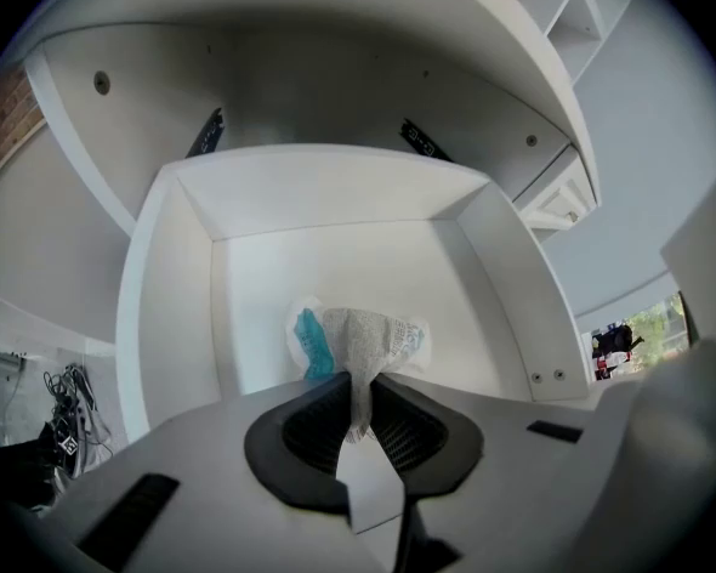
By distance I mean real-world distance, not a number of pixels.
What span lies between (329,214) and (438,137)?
0.23 metres

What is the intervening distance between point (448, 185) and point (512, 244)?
0.11 metres

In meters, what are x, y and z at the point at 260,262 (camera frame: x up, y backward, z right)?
(0.021, -0.155, -0.089)

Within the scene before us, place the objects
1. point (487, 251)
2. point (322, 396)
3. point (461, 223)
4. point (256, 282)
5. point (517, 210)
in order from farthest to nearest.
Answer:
point (461, 223)
point (487, 251)
point (517, 210)
point (256, 282)
point (322, 396)

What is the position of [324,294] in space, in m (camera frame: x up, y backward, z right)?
(-0.007, -0.161, -0.030)

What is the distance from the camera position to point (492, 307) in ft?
0.67

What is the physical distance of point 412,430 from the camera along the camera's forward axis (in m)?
0.07

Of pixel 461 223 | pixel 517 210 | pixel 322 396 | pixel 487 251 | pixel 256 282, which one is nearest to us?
pixel 322 396

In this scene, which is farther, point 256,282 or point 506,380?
point 506,380

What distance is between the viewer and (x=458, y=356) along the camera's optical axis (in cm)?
17.4

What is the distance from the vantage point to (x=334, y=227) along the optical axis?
185mm

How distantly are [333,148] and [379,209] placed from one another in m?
0.08

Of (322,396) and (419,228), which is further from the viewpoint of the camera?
(419,228)

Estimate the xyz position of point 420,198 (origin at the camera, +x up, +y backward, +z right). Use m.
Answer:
(0.099, -0.187, 0.070)

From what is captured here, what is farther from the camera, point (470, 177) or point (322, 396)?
point (470, 177)

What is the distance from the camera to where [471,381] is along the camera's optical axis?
168mm

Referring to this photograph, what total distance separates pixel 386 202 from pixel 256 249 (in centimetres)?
13.8

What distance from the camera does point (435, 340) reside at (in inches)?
6.82

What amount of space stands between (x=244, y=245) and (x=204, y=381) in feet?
0.40

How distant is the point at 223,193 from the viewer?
0.12 m

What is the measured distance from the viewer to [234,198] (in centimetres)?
12.2

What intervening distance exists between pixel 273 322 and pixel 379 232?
14.1 centimetres

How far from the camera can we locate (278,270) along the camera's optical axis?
15.7 cm
